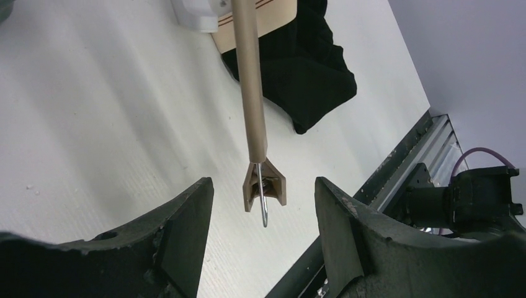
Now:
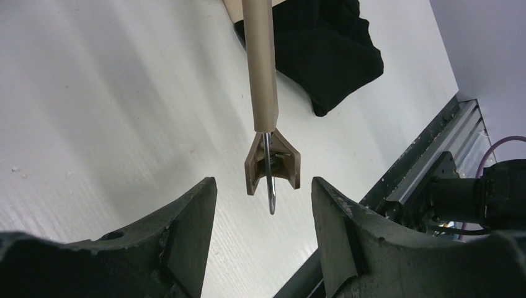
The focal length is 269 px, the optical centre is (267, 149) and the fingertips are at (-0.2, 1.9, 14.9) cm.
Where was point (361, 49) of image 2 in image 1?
[335, 74]
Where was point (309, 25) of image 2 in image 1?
[287, 54]
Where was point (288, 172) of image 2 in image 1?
[276, 192]
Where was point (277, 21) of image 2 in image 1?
[259, 52]
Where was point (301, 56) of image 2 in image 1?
[281, 82]
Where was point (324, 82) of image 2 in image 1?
[303, 104]
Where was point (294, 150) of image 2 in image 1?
[281, 175]
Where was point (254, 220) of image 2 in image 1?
[244, 231]
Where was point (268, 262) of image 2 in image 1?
[256, 269]
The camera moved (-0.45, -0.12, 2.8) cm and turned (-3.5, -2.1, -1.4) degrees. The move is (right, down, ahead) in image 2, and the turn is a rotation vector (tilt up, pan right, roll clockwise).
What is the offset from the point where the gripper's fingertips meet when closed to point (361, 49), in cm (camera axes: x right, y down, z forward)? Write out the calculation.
In image 1: (335, 74)
Lens distortion: small
With the camera's turn undone = (335, 74) rotated by (3.5, 2.1, 1.4) degrees = (349, 57)
Parallax in x = 349 - 361 = -12 px
Pixels from centre = 349 - 267 = 82 px
Depth = (focal length × move right - pixels from centre × move ahead) / parallax = (269 × (-0.45) - 82 × 2.8) / (-12) = (-121.05 - 229.6) / (-12) = -350.65 / (-12) = 29.2 cm
Right of the camera = (x - centre x) × depth / focal length = (361 - 267) × 29.2 / 269 = 10.2 cm
Down from the camera = (y - centre y) × depth / focal length = (49 - 149) × 29.2 / 269 = -10.9 cm
From the fingertips = (right, down, depth) - fingertips = (10.2, -10.9, 29.2) - (-0.2, 1.9, 14.9) = (10.4, -12.8, 14.3) cm
Would closing now pinch that exact spot? no
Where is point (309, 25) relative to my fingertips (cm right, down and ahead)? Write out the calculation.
In image 1: (287, 54)
Lens distortion: small, but there's too little parallax to triangulate reliably
Depth by eye ≈ 25.2 cm
Right of the camera ≈ 4.0 cm
Down from the camera ≈ -11.8 cm
From the fingertips = (right, down, depth) - fingertips = (4.0, -11.8, 25.2) - (-0.2, 1.9, 14.9) = (4.2, -13.7, 10.3) cm
Would closing now pinch that exact spot? no
